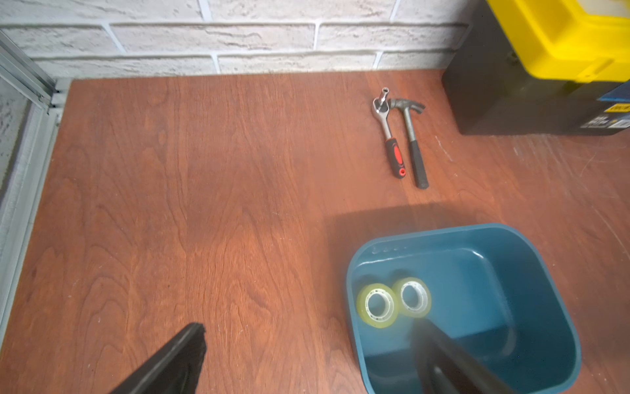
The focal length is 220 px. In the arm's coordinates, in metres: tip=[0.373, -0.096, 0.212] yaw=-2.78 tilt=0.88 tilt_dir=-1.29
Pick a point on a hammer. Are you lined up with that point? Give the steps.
Hammer: pixel (403, 104)
Going straight down, the gripper lands at: (296, 311)
Gap right in the picture ≈ 0.190 m
Gap up in the picture ≈ 0.321 m
Picture right, in the arm's axes = (cos(yaw), sin(yaw)) = (cos(-2.78), sin(-2.78)) = (-0.935, -0.354)
Picture up, in the arm's axes = (-sin(yaw), cos(yaw)) = (0.354, -0.935)
Move = gap right · picture right + gap up · picture up = 0.190 · (-0.935, -0.354) + 0.321 · (0.354, -0.935) = (-0.064, -0.367) m
New position = tip + move = (0.373, -0.096) + (-0.064, -0.367) = (0.309, -0.463) m
Distance to move = √((-0.064)² + (-0.367)²) = 0.373 m
Lined up (within 0.02 m)? 0.373 ≥ 0.02, so no
